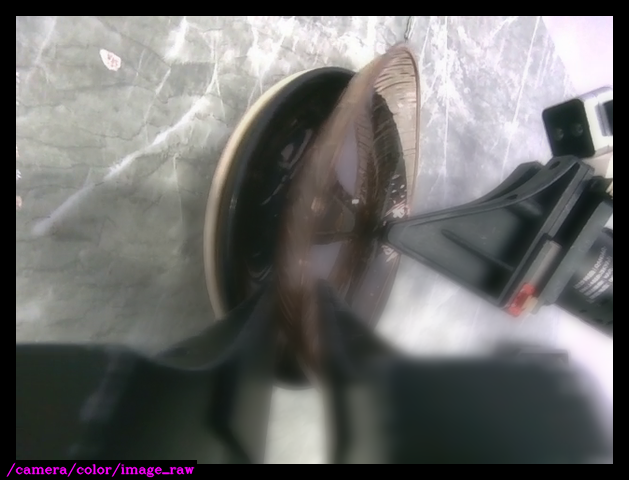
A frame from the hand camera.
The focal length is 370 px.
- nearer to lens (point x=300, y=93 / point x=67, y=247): Point x=67, y=247.
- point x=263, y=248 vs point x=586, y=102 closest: Point x=263, y=248.
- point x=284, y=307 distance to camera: 0.155m.
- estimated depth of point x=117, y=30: 0.132m.
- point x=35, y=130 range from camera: 0.118m.
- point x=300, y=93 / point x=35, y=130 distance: 0.101m.
